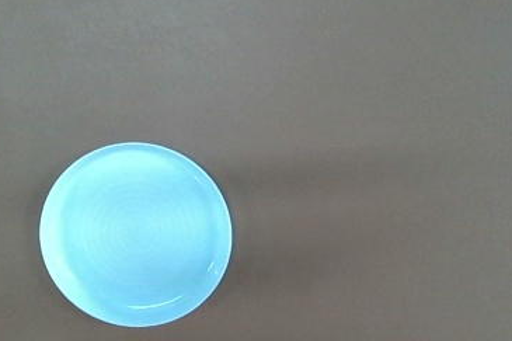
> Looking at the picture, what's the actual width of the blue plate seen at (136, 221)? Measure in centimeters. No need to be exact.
19cm.
